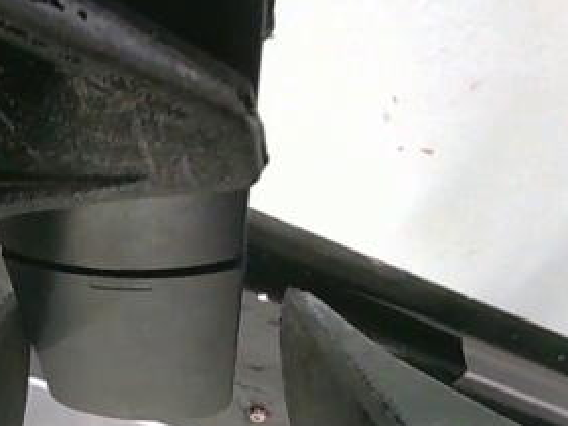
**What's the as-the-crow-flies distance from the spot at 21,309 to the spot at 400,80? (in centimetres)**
Somewhere around 16.2 cm.

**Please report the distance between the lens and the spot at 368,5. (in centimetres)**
Somewhere near 23.9 cm.

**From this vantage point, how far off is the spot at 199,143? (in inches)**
That's 3.4 in.

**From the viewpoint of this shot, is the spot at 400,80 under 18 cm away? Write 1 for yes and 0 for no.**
0

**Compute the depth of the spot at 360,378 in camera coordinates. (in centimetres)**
Around 10.0 cm.

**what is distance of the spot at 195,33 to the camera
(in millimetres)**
The spot at 195,33 sits about 83 mm away.

